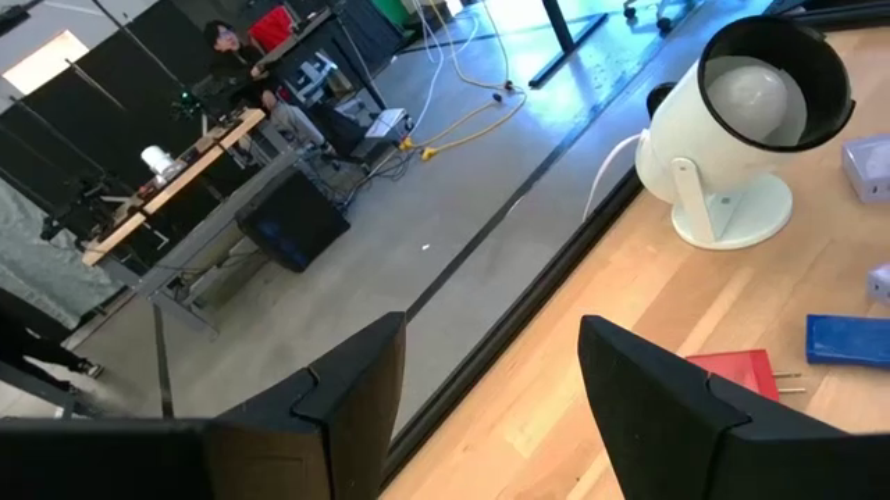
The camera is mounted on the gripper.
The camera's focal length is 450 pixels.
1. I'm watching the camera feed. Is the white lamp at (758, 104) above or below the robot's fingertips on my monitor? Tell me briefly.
The white lamp at (758, 104) appears above the robot's fingertips in the photo.
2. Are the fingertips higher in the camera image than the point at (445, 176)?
No.
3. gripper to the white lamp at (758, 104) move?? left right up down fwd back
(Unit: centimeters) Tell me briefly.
Travel 22cm right, 5cm up and 26cm forward.
